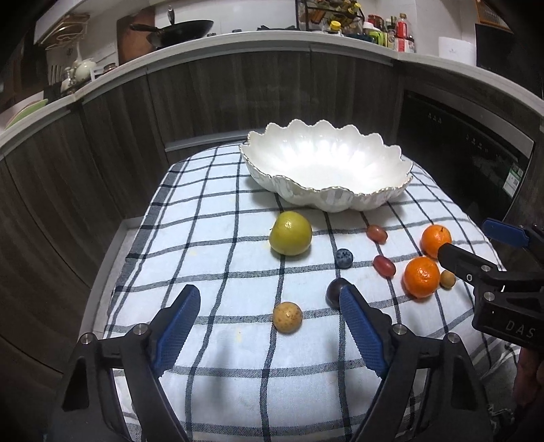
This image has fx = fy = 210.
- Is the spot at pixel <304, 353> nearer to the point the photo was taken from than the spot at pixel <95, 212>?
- yes
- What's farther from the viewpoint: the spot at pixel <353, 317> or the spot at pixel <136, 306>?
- the spot at pixel <136, 306>
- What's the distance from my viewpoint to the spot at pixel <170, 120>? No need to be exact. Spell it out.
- sixty-four centimetres
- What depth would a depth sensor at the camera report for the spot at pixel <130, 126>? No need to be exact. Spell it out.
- sixty-two centimetres
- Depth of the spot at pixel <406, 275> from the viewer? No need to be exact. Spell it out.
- eighteen centimetres
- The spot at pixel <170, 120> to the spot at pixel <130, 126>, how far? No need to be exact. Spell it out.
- eighteen centimetres
